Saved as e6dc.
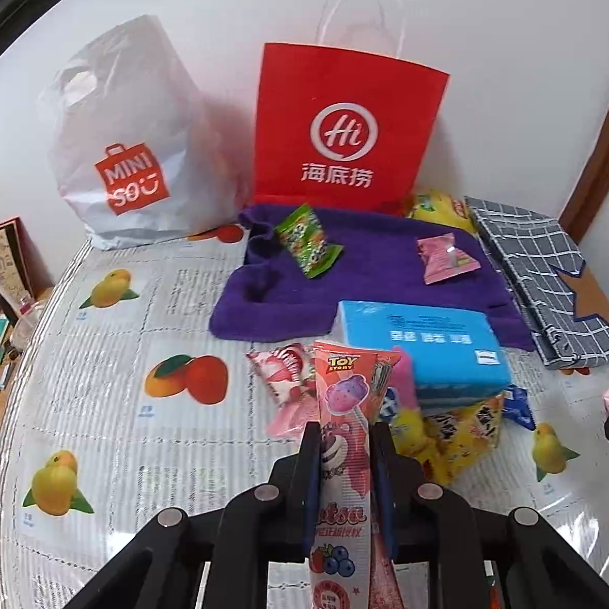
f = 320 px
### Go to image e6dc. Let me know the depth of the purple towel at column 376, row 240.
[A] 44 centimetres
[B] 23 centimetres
[A]

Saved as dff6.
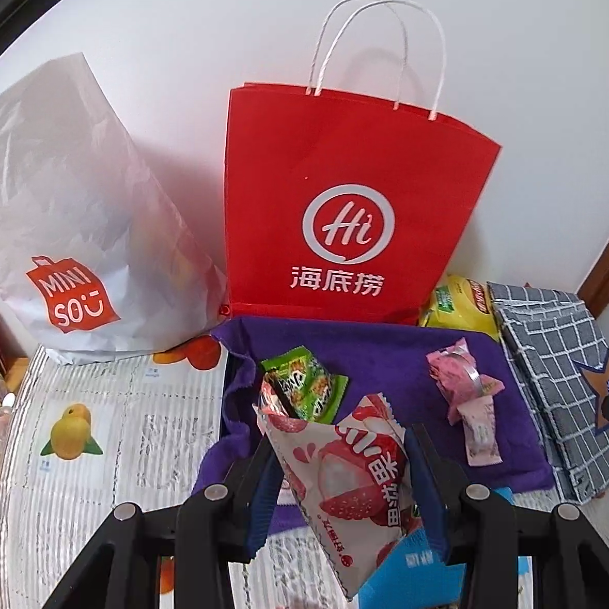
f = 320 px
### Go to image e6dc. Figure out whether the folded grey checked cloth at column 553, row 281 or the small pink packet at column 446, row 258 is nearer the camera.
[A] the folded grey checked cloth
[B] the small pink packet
[B]

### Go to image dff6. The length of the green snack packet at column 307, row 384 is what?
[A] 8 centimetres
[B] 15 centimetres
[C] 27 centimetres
[A]

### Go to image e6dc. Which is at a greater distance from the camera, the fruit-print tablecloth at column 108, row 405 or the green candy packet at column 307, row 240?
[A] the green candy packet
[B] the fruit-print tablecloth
[A]

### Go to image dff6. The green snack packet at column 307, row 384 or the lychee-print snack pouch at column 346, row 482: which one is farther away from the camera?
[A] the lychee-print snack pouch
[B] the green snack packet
[B]

